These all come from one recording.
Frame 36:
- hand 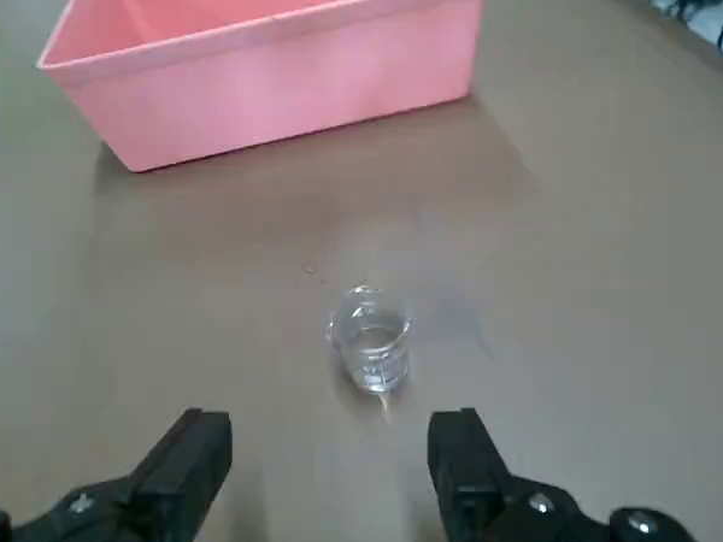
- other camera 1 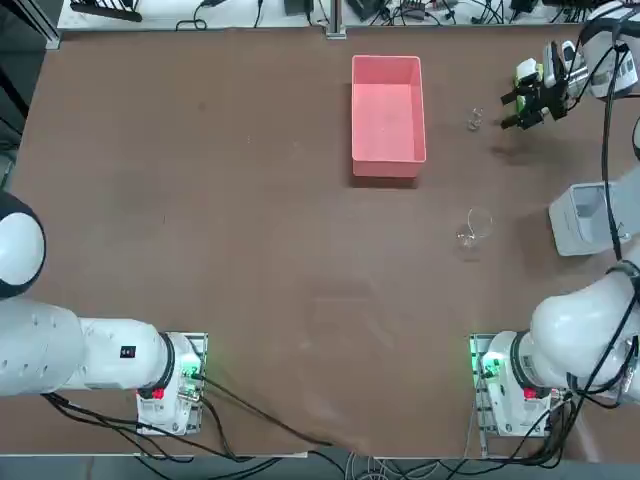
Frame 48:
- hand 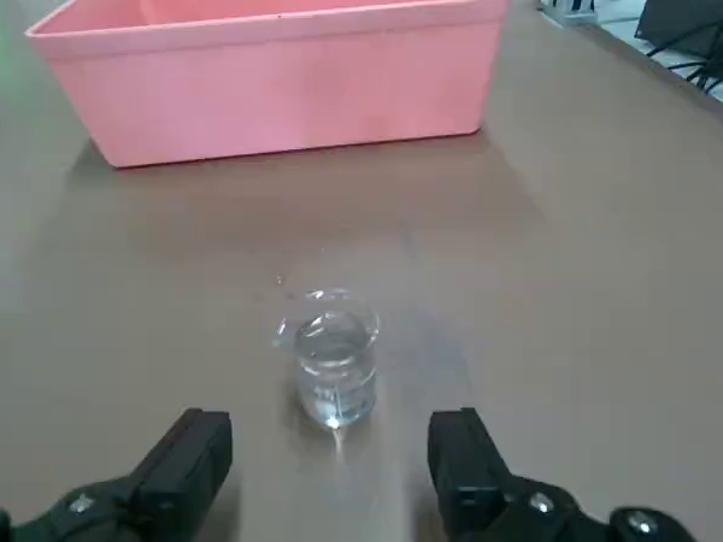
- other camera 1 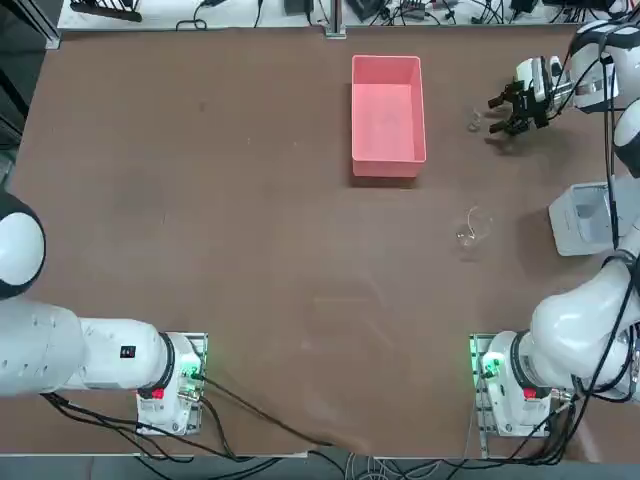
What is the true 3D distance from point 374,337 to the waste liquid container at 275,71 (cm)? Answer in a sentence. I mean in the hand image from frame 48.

It's about 20.3 cm.

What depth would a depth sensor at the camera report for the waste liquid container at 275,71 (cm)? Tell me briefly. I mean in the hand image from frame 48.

32.2 cm or so.

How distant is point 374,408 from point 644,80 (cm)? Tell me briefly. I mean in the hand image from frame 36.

About 35.6 cm, straight-line.

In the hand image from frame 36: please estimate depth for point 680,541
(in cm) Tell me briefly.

Close to 8.0 cm.

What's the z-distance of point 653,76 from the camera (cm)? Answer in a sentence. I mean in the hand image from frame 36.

It's about 38.8 cm away.

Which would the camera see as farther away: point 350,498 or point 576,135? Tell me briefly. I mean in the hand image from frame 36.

Probably point 576,135.

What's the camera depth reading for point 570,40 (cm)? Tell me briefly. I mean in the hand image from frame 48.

Roughly 53.0 cm from the viewpoint.

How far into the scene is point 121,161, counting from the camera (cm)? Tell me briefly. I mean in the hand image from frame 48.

Close to 36.3 cm.

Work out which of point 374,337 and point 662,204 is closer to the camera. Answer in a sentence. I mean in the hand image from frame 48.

It looks like point 374,337 is nearer.

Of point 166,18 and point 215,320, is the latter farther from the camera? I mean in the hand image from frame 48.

no

